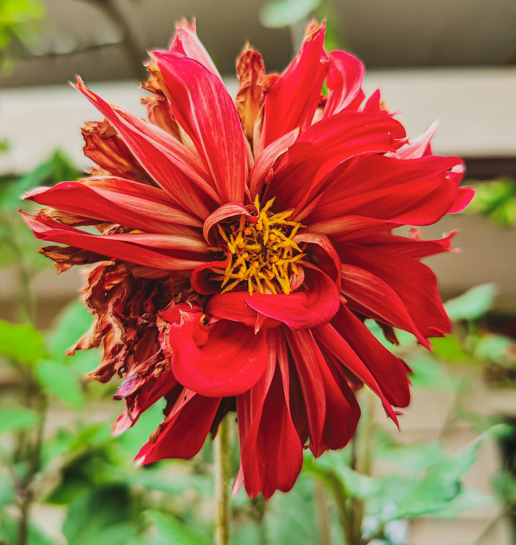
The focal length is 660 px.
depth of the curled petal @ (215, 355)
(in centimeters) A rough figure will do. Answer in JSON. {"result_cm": 18}
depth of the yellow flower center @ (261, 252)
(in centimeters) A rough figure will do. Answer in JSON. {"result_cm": 19}
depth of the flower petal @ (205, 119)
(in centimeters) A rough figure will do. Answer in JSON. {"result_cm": 18}
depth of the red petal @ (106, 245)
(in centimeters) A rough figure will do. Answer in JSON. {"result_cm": 17}
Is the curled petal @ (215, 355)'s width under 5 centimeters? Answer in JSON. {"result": true}
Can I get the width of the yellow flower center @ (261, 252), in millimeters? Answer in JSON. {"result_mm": 26}
